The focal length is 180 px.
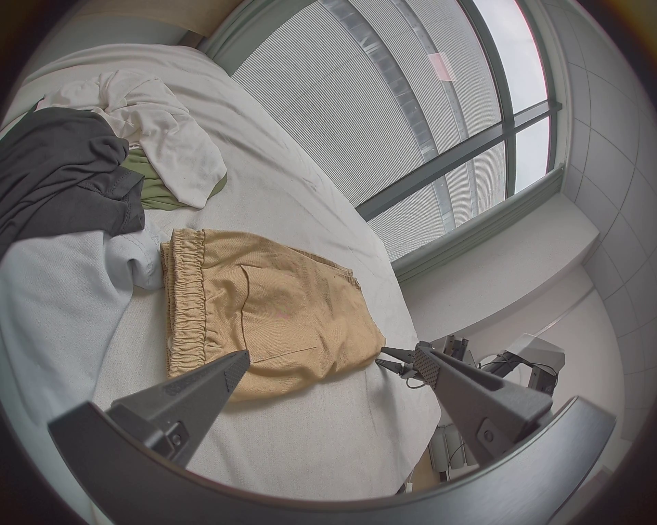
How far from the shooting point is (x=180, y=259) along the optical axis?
132mm

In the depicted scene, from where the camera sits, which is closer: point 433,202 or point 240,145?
point 240,145

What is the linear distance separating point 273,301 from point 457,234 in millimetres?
1940

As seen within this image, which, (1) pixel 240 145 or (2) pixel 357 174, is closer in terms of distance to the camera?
(1) pixel 240 145

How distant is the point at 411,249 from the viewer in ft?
5.852

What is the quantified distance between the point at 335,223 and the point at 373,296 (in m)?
0.314

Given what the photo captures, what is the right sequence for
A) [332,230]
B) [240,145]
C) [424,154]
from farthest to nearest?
1. [424,154]
2. [332,230]
3. [240,145]

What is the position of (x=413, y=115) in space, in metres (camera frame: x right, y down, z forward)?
(0.580, -1.001, 0.908)

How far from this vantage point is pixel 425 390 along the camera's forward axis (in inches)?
25.93

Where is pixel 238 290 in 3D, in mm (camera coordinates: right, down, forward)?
(-96, 29, 177)

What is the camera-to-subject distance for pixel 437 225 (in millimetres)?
1563

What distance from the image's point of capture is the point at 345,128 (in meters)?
0.964

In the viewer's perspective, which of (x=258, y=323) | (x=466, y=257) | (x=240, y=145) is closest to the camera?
(x=258, y=323)

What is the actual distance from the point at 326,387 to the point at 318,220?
0.448 meters

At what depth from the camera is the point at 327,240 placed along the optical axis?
52.9cm

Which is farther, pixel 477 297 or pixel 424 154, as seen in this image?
pixel 477 297

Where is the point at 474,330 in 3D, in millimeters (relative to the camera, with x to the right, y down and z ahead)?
(1658, 767, 1580)

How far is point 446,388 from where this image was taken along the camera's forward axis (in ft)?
0.191

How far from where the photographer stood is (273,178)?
1.423ft

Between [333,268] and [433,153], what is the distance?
137.4 centimetres

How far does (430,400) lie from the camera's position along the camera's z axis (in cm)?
66.4

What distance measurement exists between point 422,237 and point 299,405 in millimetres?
1843
